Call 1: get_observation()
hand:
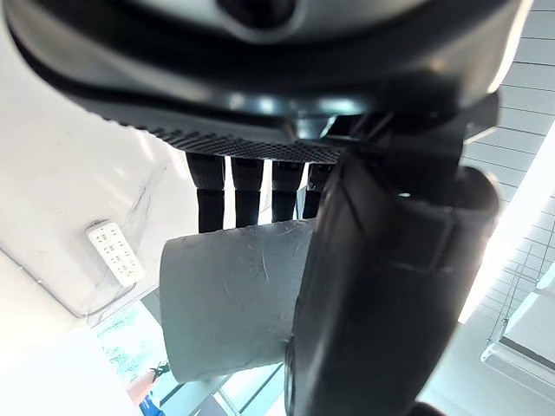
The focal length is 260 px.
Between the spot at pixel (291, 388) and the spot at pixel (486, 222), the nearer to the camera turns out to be the spot at pixel (486, 222).
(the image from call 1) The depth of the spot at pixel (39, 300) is 569 mm.
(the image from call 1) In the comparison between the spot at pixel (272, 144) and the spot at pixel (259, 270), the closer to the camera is the spot at pixel (272, 144).
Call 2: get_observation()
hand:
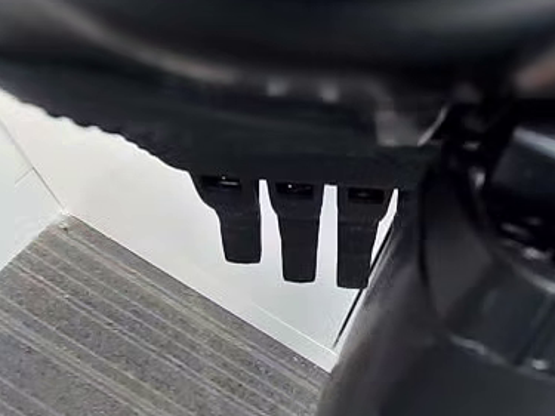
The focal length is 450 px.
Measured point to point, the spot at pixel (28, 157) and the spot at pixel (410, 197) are 647 mm apart.
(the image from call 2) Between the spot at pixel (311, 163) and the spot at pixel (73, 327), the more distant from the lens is the spot at pixel (73, 327).
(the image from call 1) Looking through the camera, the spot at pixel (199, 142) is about 80 mm away.
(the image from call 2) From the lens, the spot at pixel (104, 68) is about 59 mm away.
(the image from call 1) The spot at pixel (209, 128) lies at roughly 64 mm from the camera.
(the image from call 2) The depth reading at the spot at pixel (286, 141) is 69 mm.
